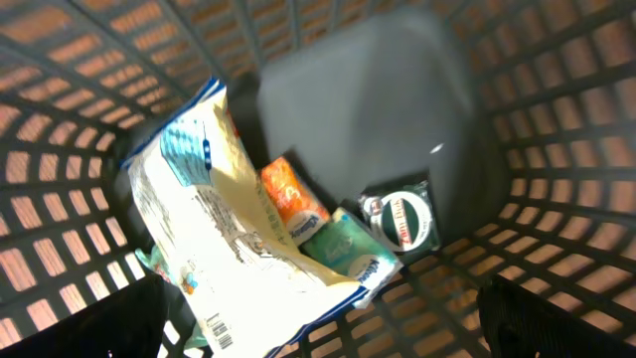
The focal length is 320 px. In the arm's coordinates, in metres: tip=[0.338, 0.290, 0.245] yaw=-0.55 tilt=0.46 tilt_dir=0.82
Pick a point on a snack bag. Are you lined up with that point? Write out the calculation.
Snack bag: at (303, 213)
Spot straight below the gripper: (297, 216)
Offset right in the picture ≈ 0.006 m
Offset up in the picture ≈ 0.002 m
Picture right, in the arm's axes = (cos(yaw), sin(yaw)) = (cos(-0.55), sin(-0.55)) = (0.853, -0.523)
Picture up, in the arm's axes = (-sin(yaw), cos(yaw)) = (0.523, 0.853)
Move = offset right · picture right + offset up · picture up = 0.006 · (0.853, -0.523) + 0.002 · (0.523, 0.853) = (0.006, -0.001) m
Goal = tip + move = (0.338, 0.290) + (0.006, -0.001) = (0.344, 0.289) m
Length of the move = √(0.006² + (-0.001)²) = 0.006 m
Lined up (within 0.02 m)? 0.006 < 0.02, so yes
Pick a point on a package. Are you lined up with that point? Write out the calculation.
Package: at (261, 291)
Spot straight below the gripper: (297, 216)
Offset right in the picture ≈ -0.026 m
Offset up in the picture ≈ -0.044 m
Picture right, in the arm's axes = (cos(yaw), sin(yaw)) = (cos(-0.55), sin(-0.55)) = (0.853, -0.523)
Picture up, in the arm's axes = (-sin(yaw), cos(yaw)) = (0.523, 0.853)
Move = offset right · picture right + offset up · picture up = -0.026 · (0.853, -0.523) + (-0.044) · (0.523, 0.853) = (-0.045, -0.024) m
Goal = tip + move = (0.338, 0.290) + (-0.045, -0.024) = (0.293, 0.266) m
Length of the move = √((-0.045)² + (-0.024)²) = 0.051 m
Lined up (within 0.02 m)? 0.051 ≥ 0.02, so no
